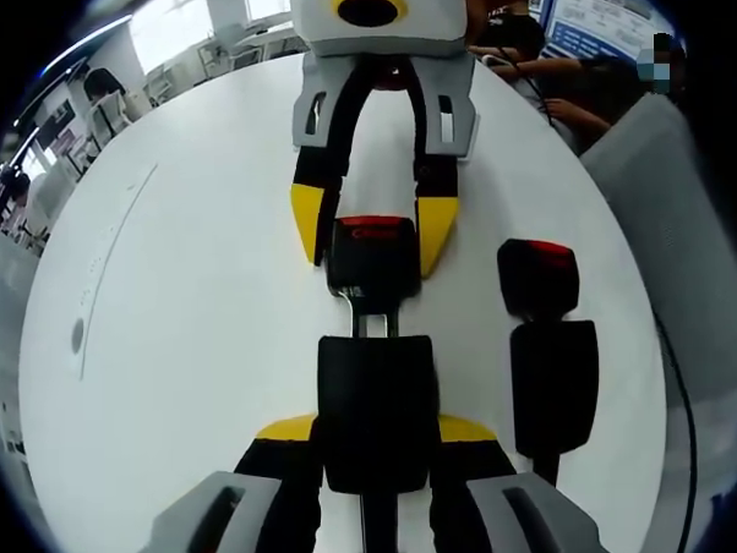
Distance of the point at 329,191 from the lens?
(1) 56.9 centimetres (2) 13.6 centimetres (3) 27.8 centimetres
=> 2
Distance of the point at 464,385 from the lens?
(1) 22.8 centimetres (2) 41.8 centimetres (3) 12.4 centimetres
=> 3
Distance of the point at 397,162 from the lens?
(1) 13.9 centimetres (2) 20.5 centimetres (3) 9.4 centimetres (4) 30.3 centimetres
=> 2
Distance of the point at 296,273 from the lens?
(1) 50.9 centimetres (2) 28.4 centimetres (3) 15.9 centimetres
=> 3
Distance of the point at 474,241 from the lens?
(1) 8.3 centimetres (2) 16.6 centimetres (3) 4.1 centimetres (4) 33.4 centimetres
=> 2
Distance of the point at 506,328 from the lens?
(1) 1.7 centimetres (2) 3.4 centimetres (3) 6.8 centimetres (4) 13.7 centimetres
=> 4
